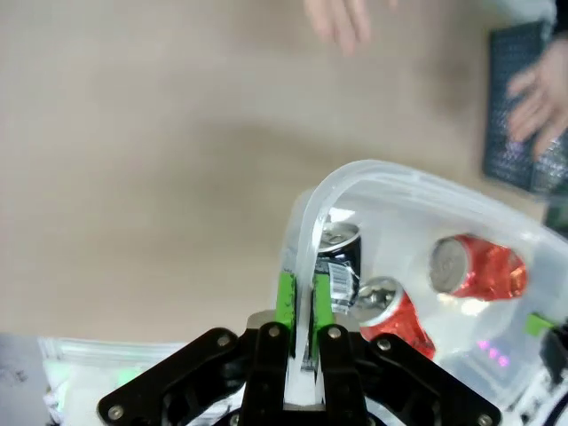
Could you estimate how far the spot at pixel <91, 117> is from the camera?
A: 334 mm
B: 726 mm
C: 1578 mm
A
I want to know how far the spot at pixel <43, 134> is from the camera.
A: 201 mm
B: 510 mm
C: 320 mm
D: 126 mm
C
What is the depth value of the spot at pixel <319, 43>?
A: 782 mm
B: 376 mm
B
What's the depth of the spot at pixel <489, 122> in this frame?
A: 259 mm
B: 465 mm
B
Find the distance between the spot at pixel <447, 44> and the camera.
A: 1305 mm
B: 610 mm
C: 892 mm
D: 417 mm
D
how far between the spot at pixel <489, 122> and the spot at pixel <447, 44>
A: 154 mm
B: 309 mm
A
Camera-to-spot at pixel <207, 318> range?
A: 213 mm
B: 450 mm
B
Does the gap between the lens and the spot at pixel <369, 95> exceed 800 mm?
A: Yes
B: No
B
